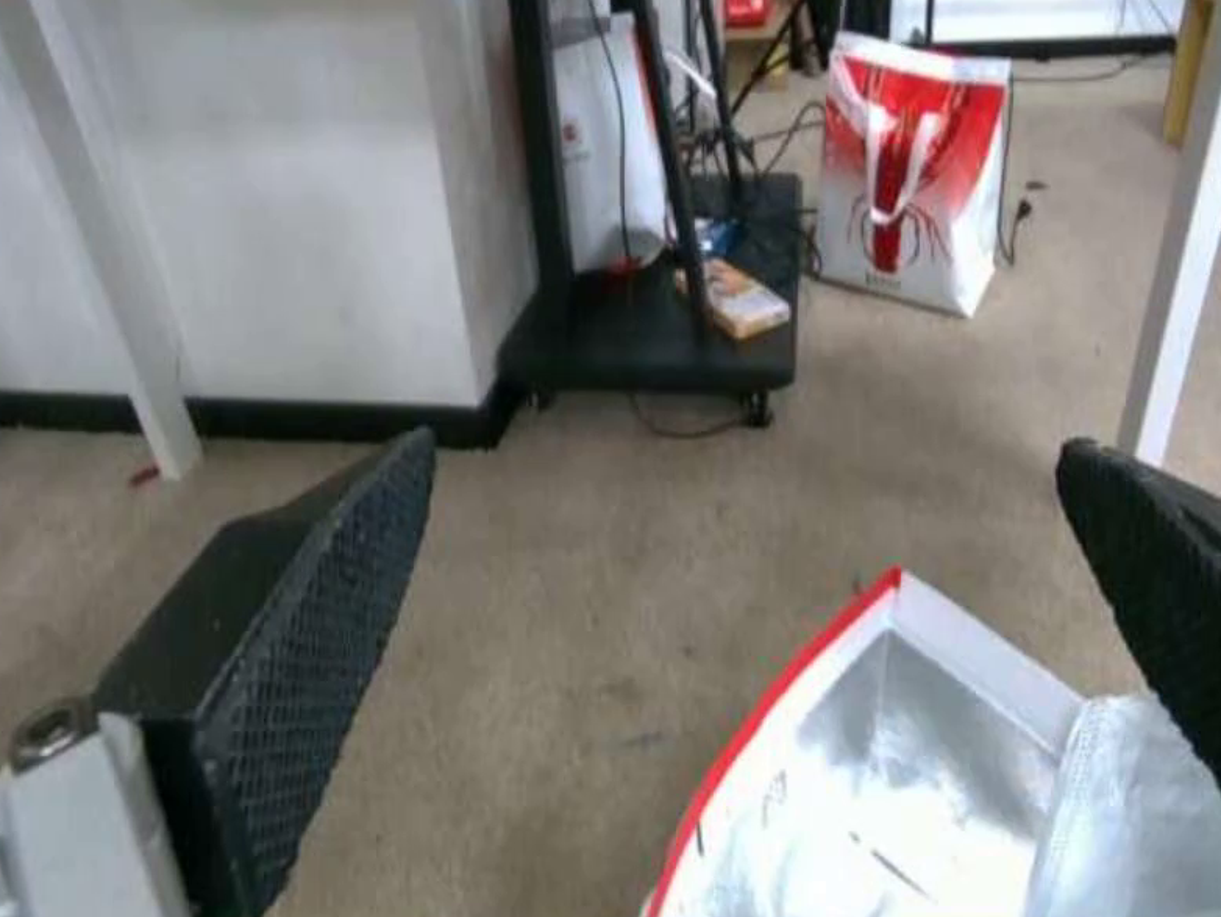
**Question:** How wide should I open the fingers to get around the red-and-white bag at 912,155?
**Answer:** Approximately 28.2 centimeters.

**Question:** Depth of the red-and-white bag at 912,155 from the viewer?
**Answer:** Looks like 116.6 centimeters.

